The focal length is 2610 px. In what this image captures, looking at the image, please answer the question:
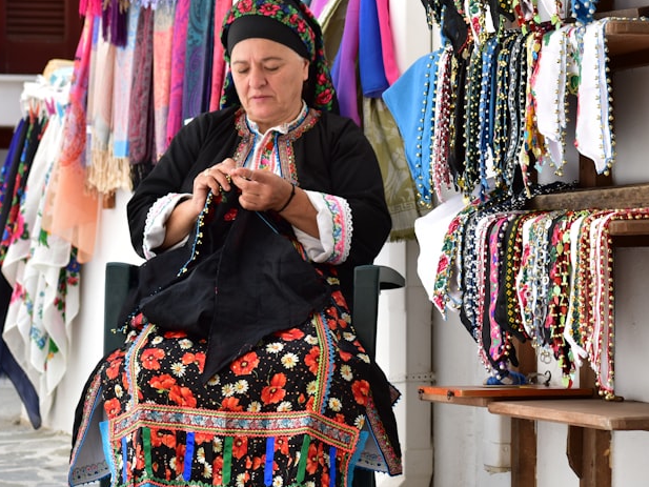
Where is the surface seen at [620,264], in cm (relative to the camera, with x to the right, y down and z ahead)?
(63, 4, 556)

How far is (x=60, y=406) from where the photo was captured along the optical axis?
11.0 m

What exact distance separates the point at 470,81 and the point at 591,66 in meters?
0.60

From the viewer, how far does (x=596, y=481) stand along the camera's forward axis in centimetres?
558

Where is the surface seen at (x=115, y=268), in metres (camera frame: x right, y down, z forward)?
(-0.50, 0.06, 6.27)

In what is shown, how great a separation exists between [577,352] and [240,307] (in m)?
1.01

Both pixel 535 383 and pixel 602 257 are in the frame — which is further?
pixel 535 383

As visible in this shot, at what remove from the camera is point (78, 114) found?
33.1 ft

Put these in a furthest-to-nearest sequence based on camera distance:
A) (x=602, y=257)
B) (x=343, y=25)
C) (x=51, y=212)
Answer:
(x=51, y=212), (x=343, y=25), (x=602, y=257)

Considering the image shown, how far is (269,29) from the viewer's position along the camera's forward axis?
247 inches

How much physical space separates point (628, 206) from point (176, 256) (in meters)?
1.31

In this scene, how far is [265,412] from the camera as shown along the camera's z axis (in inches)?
222

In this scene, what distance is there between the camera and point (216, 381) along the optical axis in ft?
18.5

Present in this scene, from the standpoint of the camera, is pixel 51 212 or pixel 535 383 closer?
pixel 535 383

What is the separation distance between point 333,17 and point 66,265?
349 centimetres

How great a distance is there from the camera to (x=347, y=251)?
6.01 m

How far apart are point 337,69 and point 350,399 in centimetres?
162

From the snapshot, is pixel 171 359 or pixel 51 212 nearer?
pixel 171 359

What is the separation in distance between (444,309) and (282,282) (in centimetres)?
38

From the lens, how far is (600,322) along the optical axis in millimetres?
4991

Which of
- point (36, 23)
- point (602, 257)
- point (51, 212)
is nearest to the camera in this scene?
point (602, 257)

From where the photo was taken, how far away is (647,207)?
200 inches

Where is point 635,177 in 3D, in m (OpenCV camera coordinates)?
(0.64, -0.14, 5.43)
